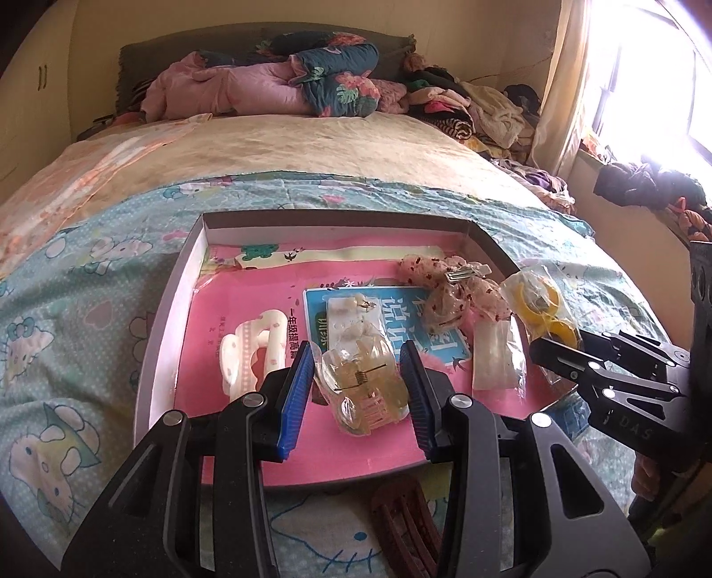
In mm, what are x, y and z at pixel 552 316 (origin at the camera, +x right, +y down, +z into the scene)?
(136, 23, 153)

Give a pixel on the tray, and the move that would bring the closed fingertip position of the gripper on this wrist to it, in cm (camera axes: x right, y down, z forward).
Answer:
(171, 306), offset (-12.3, -1.9, 2.4)

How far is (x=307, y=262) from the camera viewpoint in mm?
248

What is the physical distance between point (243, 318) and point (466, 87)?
206.5 centimetres

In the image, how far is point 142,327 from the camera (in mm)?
163

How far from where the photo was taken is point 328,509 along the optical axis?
0.102m

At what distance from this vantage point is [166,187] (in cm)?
31.1

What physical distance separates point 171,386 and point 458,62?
2.578 m

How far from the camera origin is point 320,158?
19.14 inches

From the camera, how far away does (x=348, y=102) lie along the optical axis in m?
0.936

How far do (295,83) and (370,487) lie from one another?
1225 millimetres

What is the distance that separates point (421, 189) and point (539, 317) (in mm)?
331

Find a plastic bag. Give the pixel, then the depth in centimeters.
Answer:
(363, 387), 10.8 centimeters

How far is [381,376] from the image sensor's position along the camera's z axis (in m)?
0.110

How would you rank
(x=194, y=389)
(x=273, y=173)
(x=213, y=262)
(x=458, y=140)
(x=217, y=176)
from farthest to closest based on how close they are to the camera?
(x=458, y=140), (x=273, y=173), (x=217, y=176), (x=213, y=262), (x=194, y=389)

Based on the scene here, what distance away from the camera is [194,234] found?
20.7 cm

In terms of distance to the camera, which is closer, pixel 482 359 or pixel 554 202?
pixel 482 359

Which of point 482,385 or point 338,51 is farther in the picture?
point 338,51

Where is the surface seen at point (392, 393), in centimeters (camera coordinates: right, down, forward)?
(1.6, 4.7, 11.0)
